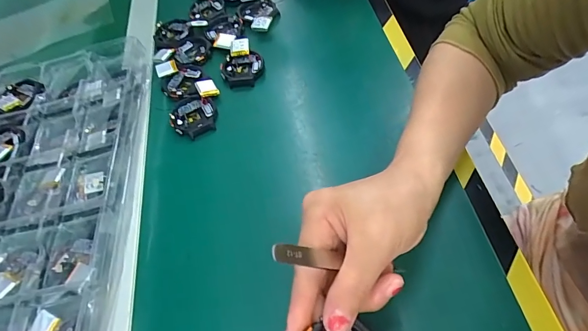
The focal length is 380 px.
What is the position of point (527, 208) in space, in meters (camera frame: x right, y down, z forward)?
(0.297, 0.054, 0.479)

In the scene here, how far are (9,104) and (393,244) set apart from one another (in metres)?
0.450

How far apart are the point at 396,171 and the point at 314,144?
0.134m

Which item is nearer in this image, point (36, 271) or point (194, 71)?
point (36, 271)

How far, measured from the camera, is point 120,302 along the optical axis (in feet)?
0.990

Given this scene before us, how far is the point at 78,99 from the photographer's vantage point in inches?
16.46

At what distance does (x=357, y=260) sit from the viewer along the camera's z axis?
0.663ft

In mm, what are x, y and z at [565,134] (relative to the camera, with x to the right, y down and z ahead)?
(838, -97, 1157)

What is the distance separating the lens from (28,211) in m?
0.356

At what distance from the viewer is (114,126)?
1.312ft

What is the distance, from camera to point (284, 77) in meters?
0.427

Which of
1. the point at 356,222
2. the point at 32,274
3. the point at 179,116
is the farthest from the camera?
the point at 179,116

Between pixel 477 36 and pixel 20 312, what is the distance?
0.438 metres

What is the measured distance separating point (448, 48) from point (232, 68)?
23.3 cm

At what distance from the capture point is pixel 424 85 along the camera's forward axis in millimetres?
315

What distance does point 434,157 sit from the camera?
9.79 inches

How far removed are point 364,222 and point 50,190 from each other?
12.27 inches

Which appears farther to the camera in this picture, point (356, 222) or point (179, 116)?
point (179, 116)

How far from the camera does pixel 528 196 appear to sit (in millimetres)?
1059

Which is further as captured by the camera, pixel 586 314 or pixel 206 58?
pixel 206 58

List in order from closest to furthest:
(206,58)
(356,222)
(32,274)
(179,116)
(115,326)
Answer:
(356,222), (115,326), (32,274), (179,116), (206,58)

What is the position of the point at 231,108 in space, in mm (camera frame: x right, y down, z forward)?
(-68, -62, 407)

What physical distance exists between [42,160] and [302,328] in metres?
0.338
